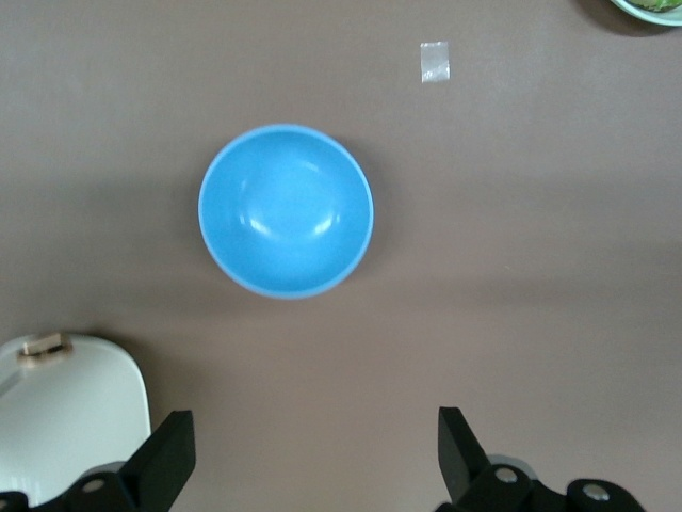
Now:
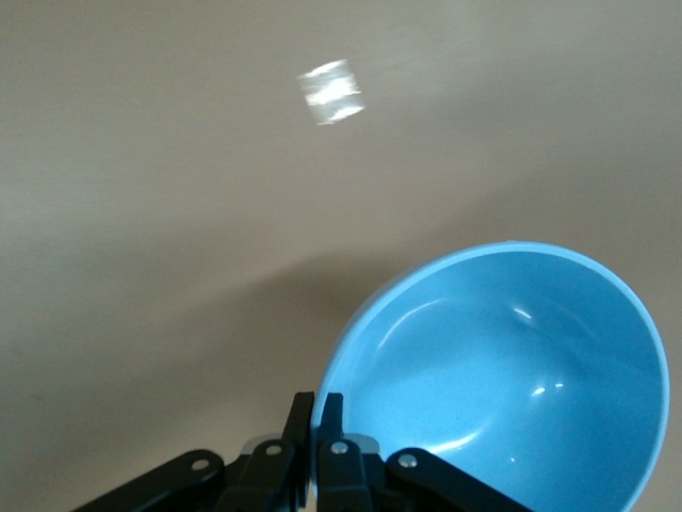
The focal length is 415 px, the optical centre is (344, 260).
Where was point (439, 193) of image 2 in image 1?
[479, 158]
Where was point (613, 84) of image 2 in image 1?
[628, 125]
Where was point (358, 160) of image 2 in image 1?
[433, 115]
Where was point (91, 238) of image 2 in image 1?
[247, 103]
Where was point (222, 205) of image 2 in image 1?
[335, 112]
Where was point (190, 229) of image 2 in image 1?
[309, 121]
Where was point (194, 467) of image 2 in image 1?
on the gripper
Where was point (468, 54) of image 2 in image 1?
[532, 69]
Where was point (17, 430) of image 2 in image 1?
[154, 213]
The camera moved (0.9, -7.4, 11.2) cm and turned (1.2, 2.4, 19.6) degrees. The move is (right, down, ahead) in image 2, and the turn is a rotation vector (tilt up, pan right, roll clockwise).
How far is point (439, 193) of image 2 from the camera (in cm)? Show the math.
Same point in image 1: (479, 158)
Lens distortion: small
With the camera's turn undone = (479, 158) rotated by (-1.2, -2.4, -19.6) degrees = (420, 132)
Parallax in y = 132 − 193 = -61 px
Pixels from centre = 132 − 260 = -128 px
Depth = (focal length × move down − pixels from centre × move ahead) ÷ parallax = (415 × (-7.4) − (-128) × 11.2) ÷ (-61) = (-3071 − (-1433.6)) ÷ (-61) = -1637.4 ÷ (-61) = 26.8 cm
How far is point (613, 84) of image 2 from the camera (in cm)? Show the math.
Same point in image 1: (628, 125)
Lens distortion: small
With the camera's turn undone = (628, 125) rotated by (-1.2, -2.4, -19.6) degrees = (544, 56)
Parallax in x = 544 − 613 = -69 px
Pixels from centre = 544 − 344 = 200 px
Depth = (focal length × move right − pixels from centre × move ahead) ÷ parallax = (415 × 0.9 − 200 × 11.2) ÷ (-69) = (373.5 − 2240) ÷ (-69) = -1866.5 ÷ (-69) = 27.1 cm
